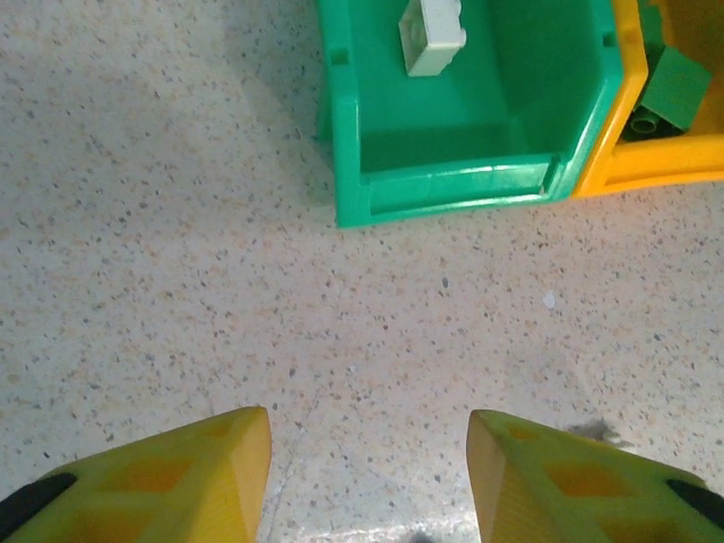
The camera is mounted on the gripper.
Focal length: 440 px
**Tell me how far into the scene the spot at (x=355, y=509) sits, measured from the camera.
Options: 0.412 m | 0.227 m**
0.227 m

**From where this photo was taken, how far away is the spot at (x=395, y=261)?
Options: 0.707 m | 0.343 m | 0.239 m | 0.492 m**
0.239 m

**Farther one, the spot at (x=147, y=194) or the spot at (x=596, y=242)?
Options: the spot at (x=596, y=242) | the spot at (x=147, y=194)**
the spot at (x=596, y=242)

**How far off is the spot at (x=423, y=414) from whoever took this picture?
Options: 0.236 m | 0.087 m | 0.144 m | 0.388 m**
0.236 m

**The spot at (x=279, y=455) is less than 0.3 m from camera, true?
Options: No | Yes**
Yes

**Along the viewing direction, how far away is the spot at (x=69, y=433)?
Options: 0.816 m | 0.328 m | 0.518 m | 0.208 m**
0.208 m

